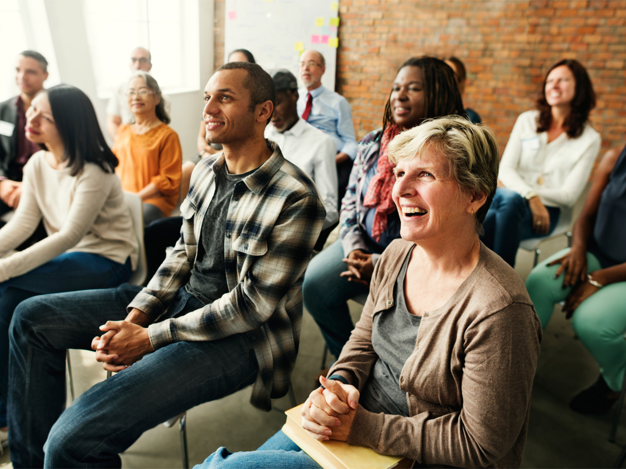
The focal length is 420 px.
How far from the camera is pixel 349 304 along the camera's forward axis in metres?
2.99

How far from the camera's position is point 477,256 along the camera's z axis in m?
0.99

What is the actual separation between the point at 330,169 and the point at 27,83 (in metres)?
1.63

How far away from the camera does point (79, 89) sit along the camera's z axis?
69.8 inches

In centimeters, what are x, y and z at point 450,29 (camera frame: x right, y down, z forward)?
(157, -233, 480)

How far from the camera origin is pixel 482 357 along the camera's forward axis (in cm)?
85

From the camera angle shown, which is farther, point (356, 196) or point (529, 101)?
point (529, 101)

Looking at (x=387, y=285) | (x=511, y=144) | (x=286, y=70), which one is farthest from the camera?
(x=511, y=144)

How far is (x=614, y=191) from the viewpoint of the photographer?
1.94 meters

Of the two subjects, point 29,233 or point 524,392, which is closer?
point 524,392

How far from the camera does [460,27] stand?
478 cm

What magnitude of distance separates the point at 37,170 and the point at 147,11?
834mm

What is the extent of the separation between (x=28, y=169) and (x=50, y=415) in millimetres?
1041

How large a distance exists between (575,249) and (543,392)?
2.34 ft

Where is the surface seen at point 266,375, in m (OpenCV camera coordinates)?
(-0.15, 0.47, 1.41)

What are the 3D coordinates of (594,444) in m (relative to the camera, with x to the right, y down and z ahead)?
(1.17, 0.88, 1.75)

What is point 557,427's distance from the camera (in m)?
1.84

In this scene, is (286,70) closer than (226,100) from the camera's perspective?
No

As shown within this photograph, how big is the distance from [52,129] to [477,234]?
170 centimetres

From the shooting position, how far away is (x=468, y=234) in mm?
1002

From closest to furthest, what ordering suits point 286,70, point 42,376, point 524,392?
point 524,392
point 42,376
point 286,70

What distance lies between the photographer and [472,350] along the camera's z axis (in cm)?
87

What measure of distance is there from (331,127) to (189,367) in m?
2.01
